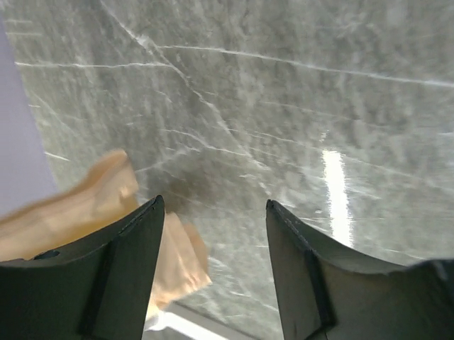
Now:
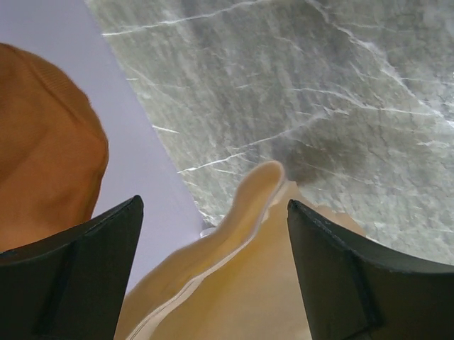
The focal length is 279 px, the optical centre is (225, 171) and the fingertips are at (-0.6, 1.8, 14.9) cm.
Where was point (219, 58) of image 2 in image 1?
[114, 99]
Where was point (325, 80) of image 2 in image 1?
[186, 125]
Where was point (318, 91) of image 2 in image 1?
[181, 133]
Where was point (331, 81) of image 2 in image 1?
[189, 126]
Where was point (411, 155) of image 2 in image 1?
[237, 184]
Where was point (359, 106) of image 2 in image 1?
[205, 146]
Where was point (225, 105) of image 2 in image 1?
[114, 138]
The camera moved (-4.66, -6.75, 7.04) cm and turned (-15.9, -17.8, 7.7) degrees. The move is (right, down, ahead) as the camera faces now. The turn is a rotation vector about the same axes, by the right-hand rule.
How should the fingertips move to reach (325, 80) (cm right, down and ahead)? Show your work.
Match in image 1: (186, 125)
Lens distortion: small
Corrected for the turn = (186, 125) rotated by (15.9, 17.8, -7.7) degrees = (262, 39)
Disparity in x = 262 - 325 = -63 px
Pixels from centre = 262 - 225 = 37 px
Depth = (focal length · move right - pixels from centre · move ahead) / disparity = (279 · (-4.66) - 37 · 7.04) / (-63) = (-1300.14 - 260.48) / (-63) = -1560.62 / (-63) = 24.8 cm
Right of the camera ≈ 9.0 cm
Down from the camera ≈ -8.2 cm
Offset = (right, down, depth) - fingertips = (9.0, -8.2, 24.8) - (-0.6, 1.8, 14.9) = (9.6, -10.0, 9.9) cm
Would the fingertips close on that exact spot? no
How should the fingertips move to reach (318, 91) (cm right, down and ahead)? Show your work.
Match in image 1: (181, 133)
Lens distortion: small
Corrected for the turn = (181, 133) rotated by (15.9, 17.8, -7.7) degrees = (258, 50)
Disparity in x = 258 - 318 = -60 px
Pixels from centre = 258 - 225 = 33 px
Depth = (focal length · move right - pixels from centre · move ahead) / disparity = (279 · (-4.66) - 33 · 7.04) / (-60) = (-1300.14 - 232.32) / (-60) = -1532.46 / (-60) = 25.5 cm
Right of the camera = (x - centre x) · depth / focal length = (318 - 225) · 25.5 / 279 = 8.5 cm
Down from the camera = (y - centre y) · depth / focal length = (91 - 171) · 25.5 / 279 = -7.3 cm
Offset = (right, down, depth) - fingertips = (8.5, -7.3, 25.5) - (-0.6, 1.8, 14.9) = (9.1, -9.1, 10.6) cm
Would the fingertips close on that exact spot? no
